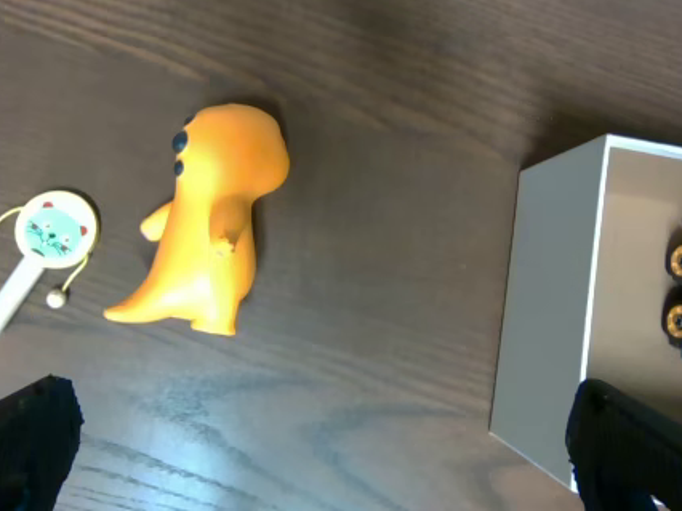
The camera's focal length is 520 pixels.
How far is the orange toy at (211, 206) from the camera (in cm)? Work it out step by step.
Real size: about 13.0 cm
Edge pixels: (171, 316), (249, 106)
Size in the image = sqrt((249 - 171)^2 + (316 - 106)^2) = 224 px
Distance = focal length * real size / size in the image = 520 * 13.0 / 224 = 30.2 cm
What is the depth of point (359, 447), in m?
0.35
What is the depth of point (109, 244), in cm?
34.5
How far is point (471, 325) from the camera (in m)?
0.36
